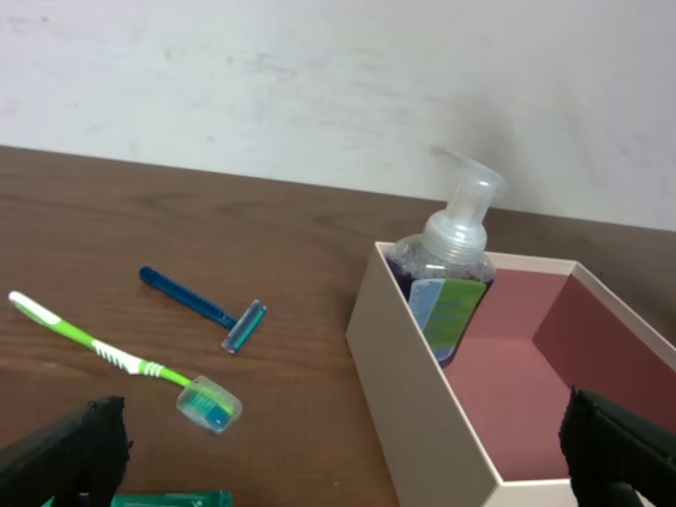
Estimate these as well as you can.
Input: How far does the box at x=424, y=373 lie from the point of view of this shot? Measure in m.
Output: Roughly 0.257 m.
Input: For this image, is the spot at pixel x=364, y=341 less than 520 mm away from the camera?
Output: Yes
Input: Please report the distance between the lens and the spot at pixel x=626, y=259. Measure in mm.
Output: Roughly 673 mm.
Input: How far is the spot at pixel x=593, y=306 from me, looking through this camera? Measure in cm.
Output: I'd say 37.0 cm.
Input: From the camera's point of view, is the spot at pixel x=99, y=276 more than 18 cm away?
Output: Yes
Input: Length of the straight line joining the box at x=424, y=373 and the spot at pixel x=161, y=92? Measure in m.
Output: Best guess: 0.454 m.
